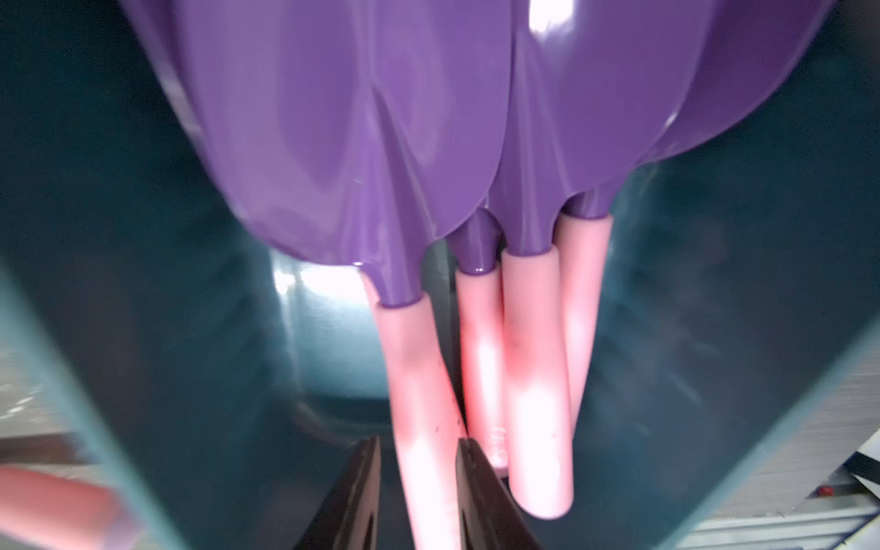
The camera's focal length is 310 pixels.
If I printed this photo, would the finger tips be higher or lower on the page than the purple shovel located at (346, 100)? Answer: Lower.
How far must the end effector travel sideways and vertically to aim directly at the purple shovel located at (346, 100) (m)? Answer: 0.017 meters to the left / 0.090 meters up.
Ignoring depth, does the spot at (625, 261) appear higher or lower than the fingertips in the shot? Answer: Higher.
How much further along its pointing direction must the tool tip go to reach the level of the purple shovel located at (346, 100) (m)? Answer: Around 0.012 meters.
